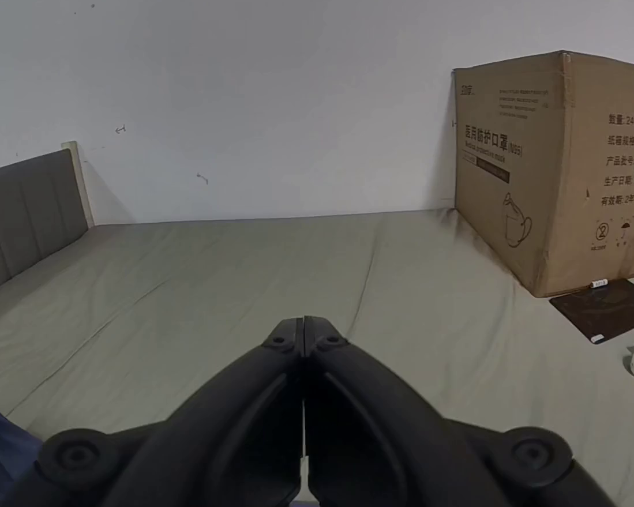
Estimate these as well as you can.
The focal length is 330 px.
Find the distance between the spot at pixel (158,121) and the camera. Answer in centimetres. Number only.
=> 105.0
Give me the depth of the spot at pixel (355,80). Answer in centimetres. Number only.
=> 97.2
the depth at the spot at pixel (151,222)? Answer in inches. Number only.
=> 48.7
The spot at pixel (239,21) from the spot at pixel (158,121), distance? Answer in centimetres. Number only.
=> 47.6
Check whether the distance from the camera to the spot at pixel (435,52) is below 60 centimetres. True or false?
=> False.
